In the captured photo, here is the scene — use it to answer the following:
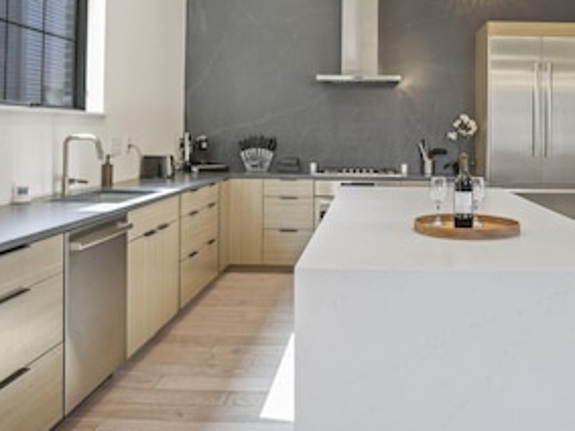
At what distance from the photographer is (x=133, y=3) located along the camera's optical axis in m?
4.70

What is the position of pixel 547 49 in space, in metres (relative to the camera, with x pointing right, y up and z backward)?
(2.20, 1.39, -4.90)

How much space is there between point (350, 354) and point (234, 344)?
2112 millimetres

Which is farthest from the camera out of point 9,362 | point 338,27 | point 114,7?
point 338,27

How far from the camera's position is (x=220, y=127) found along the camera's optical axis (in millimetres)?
5997

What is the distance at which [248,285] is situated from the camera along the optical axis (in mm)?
5076

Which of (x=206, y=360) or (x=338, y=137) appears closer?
(x=206, y=360)

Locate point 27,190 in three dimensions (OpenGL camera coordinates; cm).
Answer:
(-132, 15, -337)

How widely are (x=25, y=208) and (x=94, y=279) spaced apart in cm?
57

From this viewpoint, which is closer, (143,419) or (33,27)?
(143,419)

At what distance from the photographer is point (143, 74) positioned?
4.97 m

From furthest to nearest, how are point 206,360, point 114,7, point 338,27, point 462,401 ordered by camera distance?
point 338,27, point 114,7, point 206,360, point 462,401

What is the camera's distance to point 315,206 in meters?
5.39

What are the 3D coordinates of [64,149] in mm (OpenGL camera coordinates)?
(-1267, 397, -3713)

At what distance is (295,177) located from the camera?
538 centimetres

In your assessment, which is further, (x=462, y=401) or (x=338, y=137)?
(x=338, y=137)

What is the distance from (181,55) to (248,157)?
115 cm

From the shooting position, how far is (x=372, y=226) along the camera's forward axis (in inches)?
94.1

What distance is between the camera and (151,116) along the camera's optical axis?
17.0 feet

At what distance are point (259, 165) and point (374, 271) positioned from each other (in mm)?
4259

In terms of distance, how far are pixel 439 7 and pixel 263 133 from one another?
2.07 m

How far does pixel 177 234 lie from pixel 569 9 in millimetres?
4116

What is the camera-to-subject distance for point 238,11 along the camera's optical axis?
5838 mm
